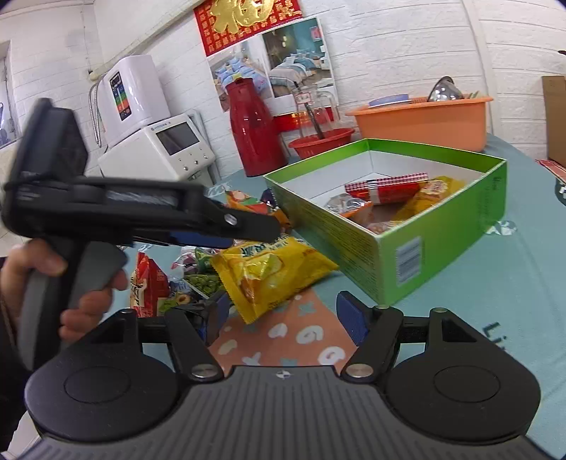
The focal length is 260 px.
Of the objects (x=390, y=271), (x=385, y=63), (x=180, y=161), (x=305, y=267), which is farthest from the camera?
(x=180, y=161)

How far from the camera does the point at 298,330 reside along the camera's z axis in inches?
8.08

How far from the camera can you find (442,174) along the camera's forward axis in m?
0.311

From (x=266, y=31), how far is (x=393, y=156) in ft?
1.890

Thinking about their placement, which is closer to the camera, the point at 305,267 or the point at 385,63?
the point at 305,267

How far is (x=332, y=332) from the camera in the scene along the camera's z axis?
192 millimetres

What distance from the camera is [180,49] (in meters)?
0.754

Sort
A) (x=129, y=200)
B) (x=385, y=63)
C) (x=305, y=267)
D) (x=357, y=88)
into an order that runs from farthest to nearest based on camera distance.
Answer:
(x=357, y=88)
(x=385, y=63)
(x=305, y=267)
(x=129, y=200)

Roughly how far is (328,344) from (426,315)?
0.260ft

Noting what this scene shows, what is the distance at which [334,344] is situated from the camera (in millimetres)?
182

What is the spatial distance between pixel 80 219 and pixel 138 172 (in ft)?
2.750

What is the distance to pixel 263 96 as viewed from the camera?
0.745 meters

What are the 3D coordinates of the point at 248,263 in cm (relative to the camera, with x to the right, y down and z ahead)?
(-3.1, 2.8, 22.0)

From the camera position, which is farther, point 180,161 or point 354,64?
point 180,161

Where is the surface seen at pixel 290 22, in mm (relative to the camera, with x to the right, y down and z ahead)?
(16, -599, 588)

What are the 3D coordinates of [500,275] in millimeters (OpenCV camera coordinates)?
(187, 39, 170)

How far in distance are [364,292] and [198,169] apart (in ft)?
2.552

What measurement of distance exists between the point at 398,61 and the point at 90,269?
0.782 m

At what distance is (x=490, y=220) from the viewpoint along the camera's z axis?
0.220 meters

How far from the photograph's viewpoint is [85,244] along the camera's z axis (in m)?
0.134

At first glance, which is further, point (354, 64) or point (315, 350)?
point (354, 64)

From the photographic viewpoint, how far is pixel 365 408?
0.041m

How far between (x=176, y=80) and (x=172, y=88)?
0.042 m
